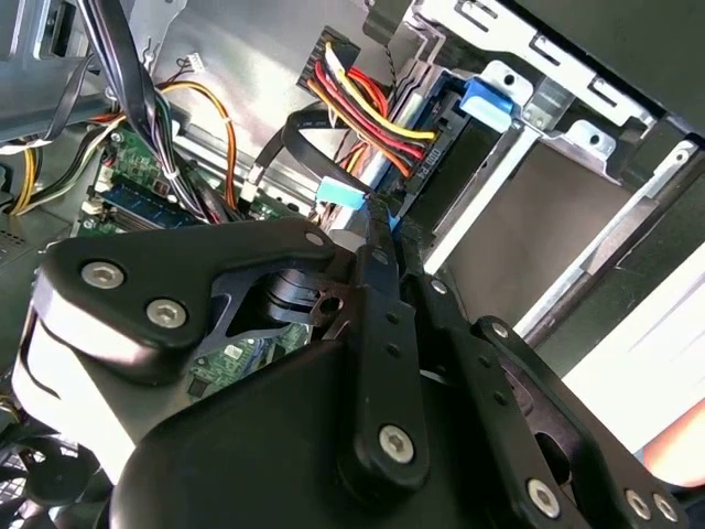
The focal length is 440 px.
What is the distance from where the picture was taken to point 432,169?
0.14 metres

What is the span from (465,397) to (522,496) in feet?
0.07

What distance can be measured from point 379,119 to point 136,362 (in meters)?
0.11

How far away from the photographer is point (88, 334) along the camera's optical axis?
6.7 cm

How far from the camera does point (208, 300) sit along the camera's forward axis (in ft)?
0.26

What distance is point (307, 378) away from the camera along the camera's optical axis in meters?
0.08

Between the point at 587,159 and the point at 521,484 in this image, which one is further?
the point at 587,159

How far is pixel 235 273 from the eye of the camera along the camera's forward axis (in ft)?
0.30

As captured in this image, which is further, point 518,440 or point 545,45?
point 545,45

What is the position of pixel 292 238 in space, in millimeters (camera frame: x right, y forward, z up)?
(-15, 110, 6)

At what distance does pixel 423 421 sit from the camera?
7.0cm

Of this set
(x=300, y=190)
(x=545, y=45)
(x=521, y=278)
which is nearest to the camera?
(x=545, y=45)

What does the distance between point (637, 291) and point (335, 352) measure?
12.0 centimetres

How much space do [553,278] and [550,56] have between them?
10.3cm

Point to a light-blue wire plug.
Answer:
[339, 195]

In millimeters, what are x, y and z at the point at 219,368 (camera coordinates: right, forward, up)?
(-113, 376, -92)

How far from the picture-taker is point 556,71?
0.13m

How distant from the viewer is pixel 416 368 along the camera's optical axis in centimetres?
8.1
